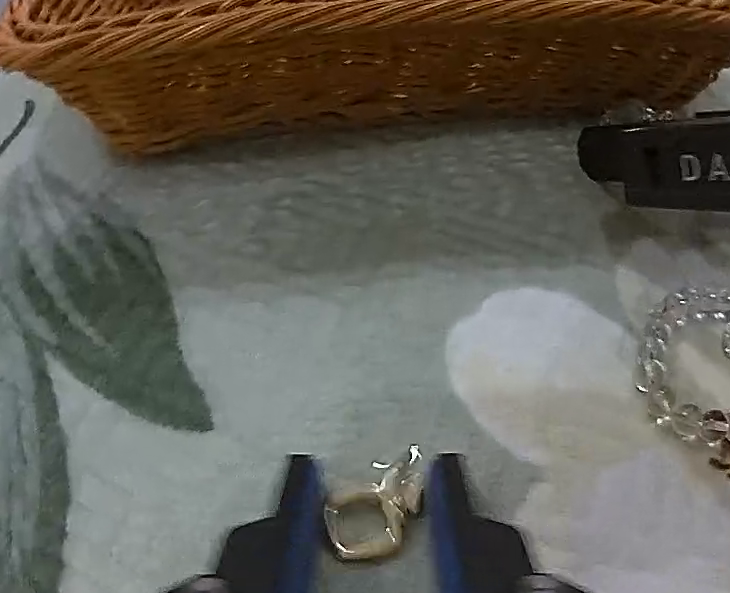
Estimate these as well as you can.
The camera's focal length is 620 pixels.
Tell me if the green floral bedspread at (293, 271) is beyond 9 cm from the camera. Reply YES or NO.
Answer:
YES
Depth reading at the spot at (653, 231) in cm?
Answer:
around 18.5 cm
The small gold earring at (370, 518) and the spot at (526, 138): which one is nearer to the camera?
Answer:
the small gold earring at (370, 518)
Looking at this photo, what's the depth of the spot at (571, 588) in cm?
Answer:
around 7.9 cm
